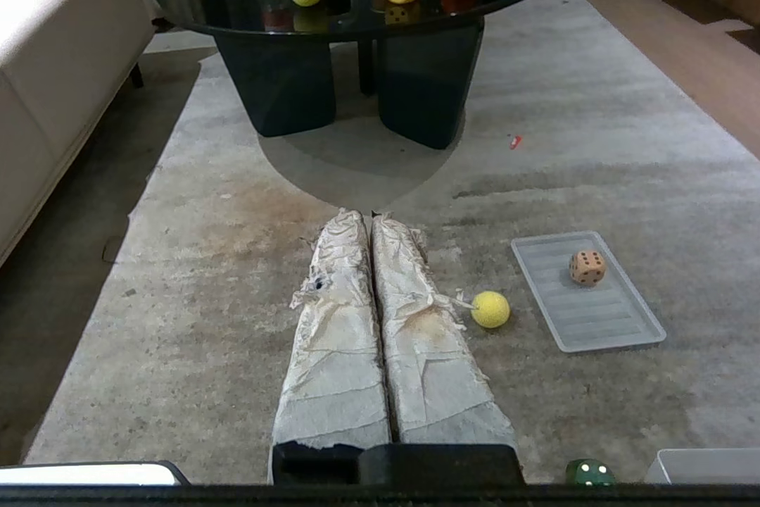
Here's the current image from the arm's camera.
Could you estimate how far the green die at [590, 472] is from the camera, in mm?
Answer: 608
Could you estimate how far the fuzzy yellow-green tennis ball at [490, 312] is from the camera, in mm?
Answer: 795
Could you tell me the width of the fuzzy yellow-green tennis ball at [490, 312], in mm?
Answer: 64
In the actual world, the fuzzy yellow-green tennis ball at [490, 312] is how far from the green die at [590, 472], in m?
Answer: 0.279
